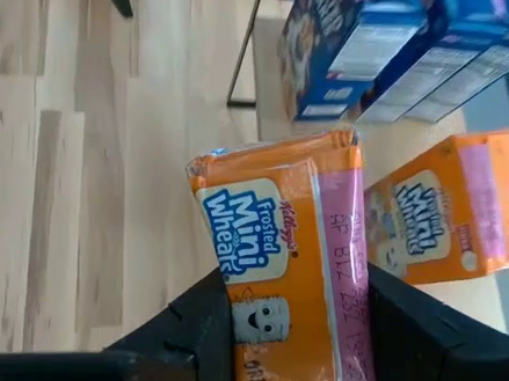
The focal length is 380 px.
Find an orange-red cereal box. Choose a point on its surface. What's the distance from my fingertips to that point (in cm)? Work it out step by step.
Where the fingertips would meet: pixel (299, 272), depth ≈ 10.9 cm
Orange-red cereal box: pixel (277, 190), depth ≈ 8.2 cm
Forward = object depth - fingertip depth = 8.2 - 10.9 = -2.7 cm
Right of the fingertips ≈ -0.7 cm
Down from the fingertips ≈ -2.3 cm
Total distance = sqrt(forward^2 + right^2 + down^2) = sqrt((-2.7)^2 + (-0.7)^2 + (-2.3)^2) = 3.6 cm
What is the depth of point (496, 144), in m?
0.185
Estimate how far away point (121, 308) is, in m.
0.377
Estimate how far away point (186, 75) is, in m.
0.458
